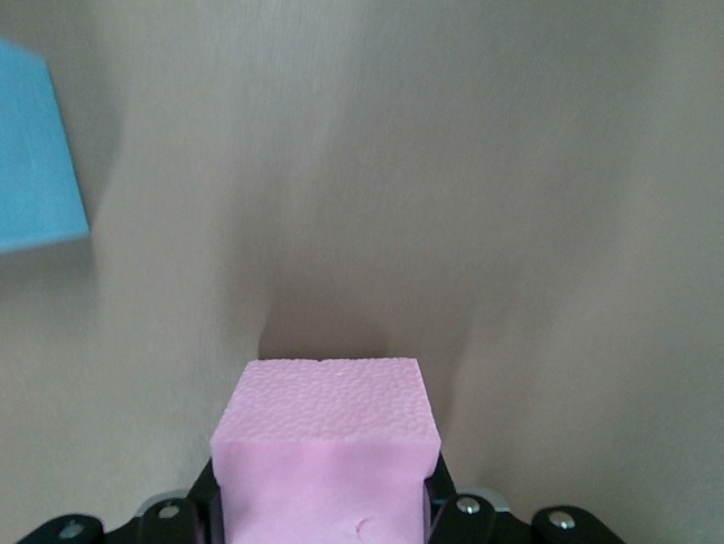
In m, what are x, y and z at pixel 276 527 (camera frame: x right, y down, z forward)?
(-0.022, 0.067, 0.129)

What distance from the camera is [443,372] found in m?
0.19

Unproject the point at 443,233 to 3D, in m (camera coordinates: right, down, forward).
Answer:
(0.030, -0.014, 0.184)

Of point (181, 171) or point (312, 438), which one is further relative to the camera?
point (181, 171)

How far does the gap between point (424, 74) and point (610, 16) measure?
0.226 feet

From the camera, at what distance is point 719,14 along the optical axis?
0.581 feet

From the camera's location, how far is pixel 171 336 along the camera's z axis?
0.18 metres

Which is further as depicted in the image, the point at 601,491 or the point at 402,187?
the point at 601,491

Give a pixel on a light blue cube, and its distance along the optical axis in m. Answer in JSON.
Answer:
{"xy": [4, 145], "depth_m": 0.138}

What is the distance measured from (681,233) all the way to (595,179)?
0.134 ft

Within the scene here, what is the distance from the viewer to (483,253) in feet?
0.61

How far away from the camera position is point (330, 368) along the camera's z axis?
0.17 m

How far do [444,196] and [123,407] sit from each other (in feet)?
0.47

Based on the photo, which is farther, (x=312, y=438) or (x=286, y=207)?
(x=286, y=207)

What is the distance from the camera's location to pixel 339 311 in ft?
0.61

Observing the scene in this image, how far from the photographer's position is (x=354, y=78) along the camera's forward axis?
17.4cm

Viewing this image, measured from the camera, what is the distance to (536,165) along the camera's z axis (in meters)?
0.18

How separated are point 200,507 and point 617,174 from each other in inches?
6.85
